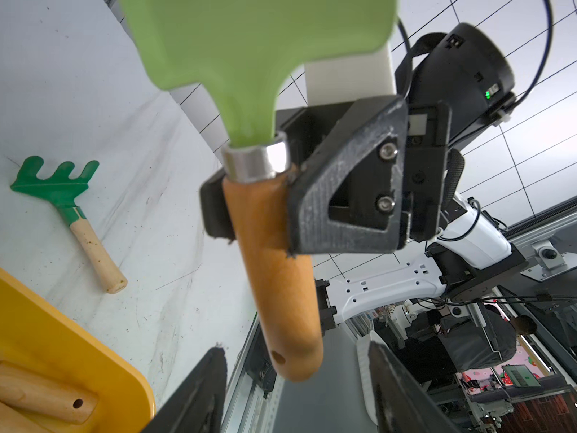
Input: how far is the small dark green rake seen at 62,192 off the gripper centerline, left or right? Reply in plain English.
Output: 26.2 cm to the left, roughly.
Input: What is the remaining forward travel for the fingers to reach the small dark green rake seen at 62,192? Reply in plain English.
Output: Approximately 20.1 cm.
